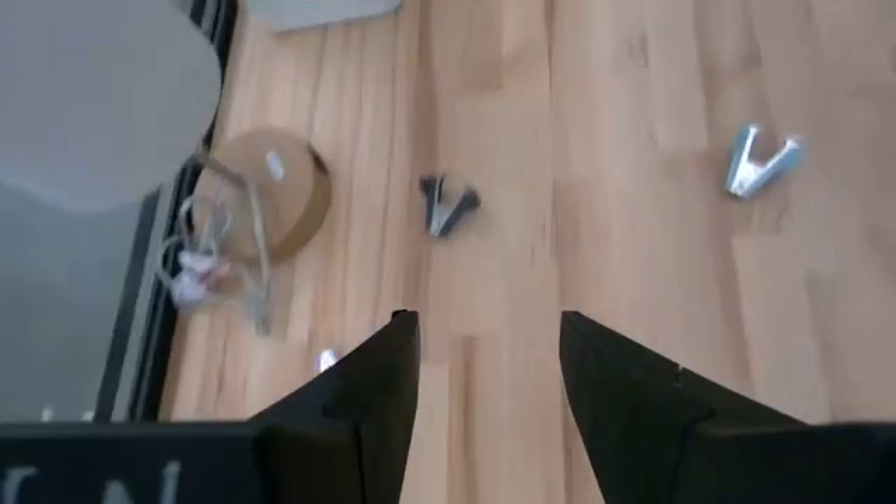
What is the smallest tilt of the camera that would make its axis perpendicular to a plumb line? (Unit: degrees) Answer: 68
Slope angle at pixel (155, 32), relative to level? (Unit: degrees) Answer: 86
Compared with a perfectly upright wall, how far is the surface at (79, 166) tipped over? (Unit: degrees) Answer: 9
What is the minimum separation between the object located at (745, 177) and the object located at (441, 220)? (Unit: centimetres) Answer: 20.5
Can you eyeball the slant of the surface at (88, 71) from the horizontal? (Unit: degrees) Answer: 84
